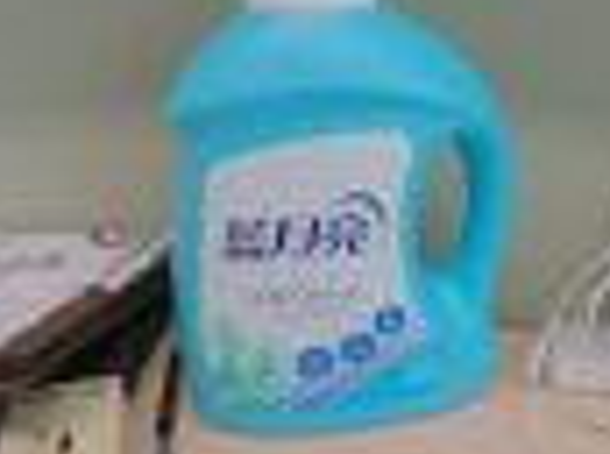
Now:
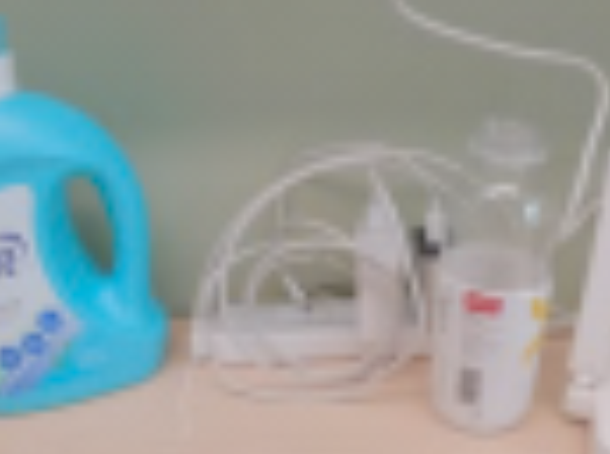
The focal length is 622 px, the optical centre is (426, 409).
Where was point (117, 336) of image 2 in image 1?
[458, 347]
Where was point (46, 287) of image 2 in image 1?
[398, 275]
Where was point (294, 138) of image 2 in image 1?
out of view
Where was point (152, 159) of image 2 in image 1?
hidden
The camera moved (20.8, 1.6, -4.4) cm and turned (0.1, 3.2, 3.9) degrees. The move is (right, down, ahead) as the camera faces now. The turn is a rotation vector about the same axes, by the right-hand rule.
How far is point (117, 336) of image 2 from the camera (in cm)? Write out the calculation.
Same point in image 1: (458, 347)
Lens distortion: too large to triangulate
Depth by eye ≈ 38.7 cm
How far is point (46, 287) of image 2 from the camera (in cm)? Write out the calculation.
Same point in image 1: (398, 275)
Lens distortion: too large to triangulate
Depth by eye ≈ 33.8 cm
